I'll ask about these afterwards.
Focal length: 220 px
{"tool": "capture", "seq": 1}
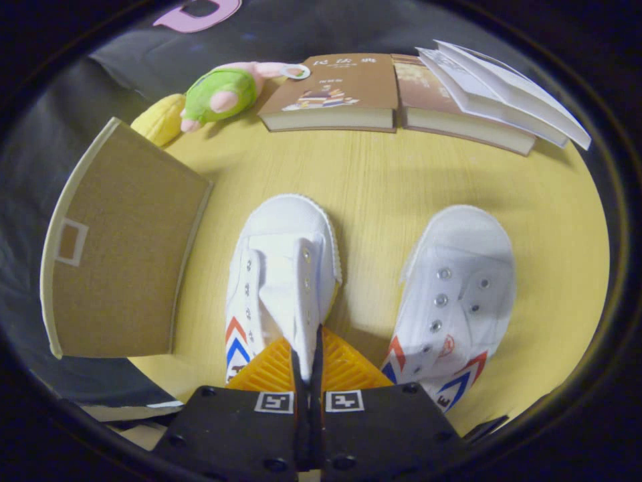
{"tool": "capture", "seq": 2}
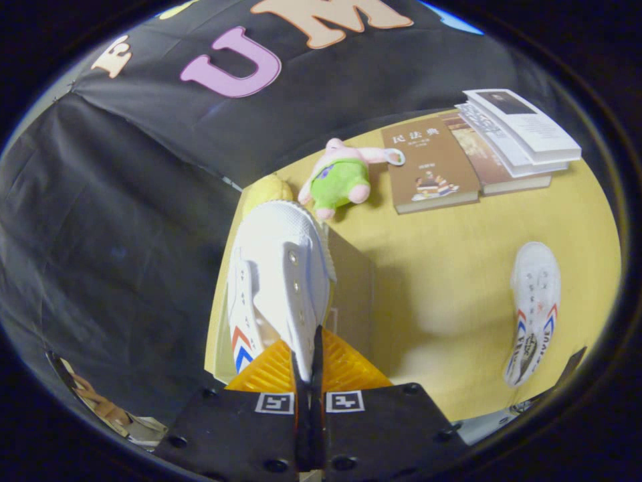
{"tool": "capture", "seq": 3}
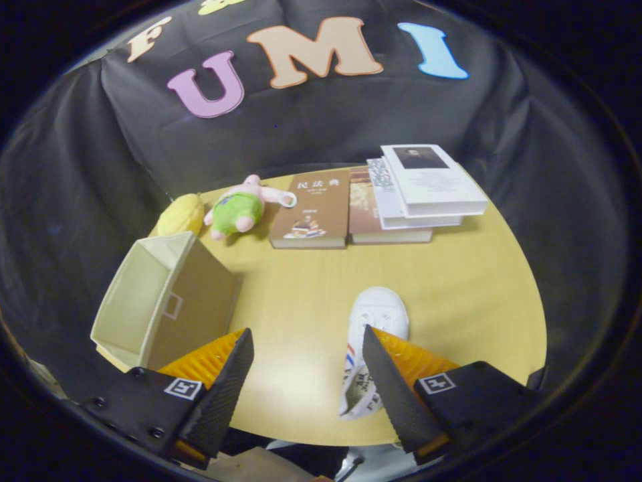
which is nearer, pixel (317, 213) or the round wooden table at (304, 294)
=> the round wooden table at (304, 294)
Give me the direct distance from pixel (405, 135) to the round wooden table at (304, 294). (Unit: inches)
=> 26.3 inches
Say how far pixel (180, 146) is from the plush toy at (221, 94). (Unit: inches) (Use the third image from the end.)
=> 7.4 inches
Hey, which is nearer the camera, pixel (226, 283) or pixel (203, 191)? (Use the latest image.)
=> pixel (226, 283)
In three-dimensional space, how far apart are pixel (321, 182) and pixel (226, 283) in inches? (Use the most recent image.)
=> 15.1 inches
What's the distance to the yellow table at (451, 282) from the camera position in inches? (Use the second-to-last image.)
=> 11.9 inches
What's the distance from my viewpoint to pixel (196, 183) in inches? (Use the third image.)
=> 33.0 inches
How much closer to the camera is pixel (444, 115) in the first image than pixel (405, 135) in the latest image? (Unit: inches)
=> 18.5 inches
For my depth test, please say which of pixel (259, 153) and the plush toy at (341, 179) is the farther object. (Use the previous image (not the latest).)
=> pixel (259, 153)
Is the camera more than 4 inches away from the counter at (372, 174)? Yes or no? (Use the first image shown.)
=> yes
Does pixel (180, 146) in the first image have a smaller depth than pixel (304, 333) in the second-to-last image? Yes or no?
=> no
